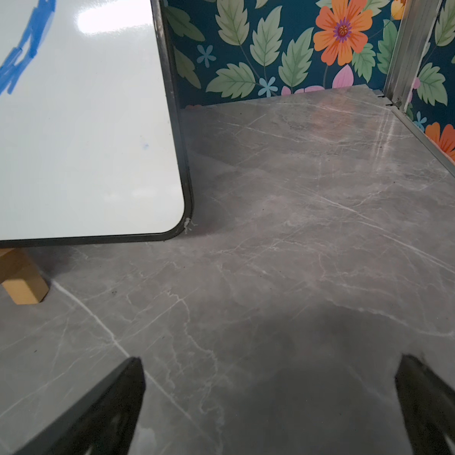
How far left/right must the TCP travel to sit in line with the whiteboard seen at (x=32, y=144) in cm? Reply in plain English.
=> That's 13.8 centimetres to the left.
Is the gripper going to be short of the whiteboard even after moving 15 centimetres in the direction it points?
=> nope
For alignment with the whiteboard, how much vertical motion in the tool frame does the gripper need in cm? Reply in plain English.
=> That's 5.9 centimetres up, gripper frame.
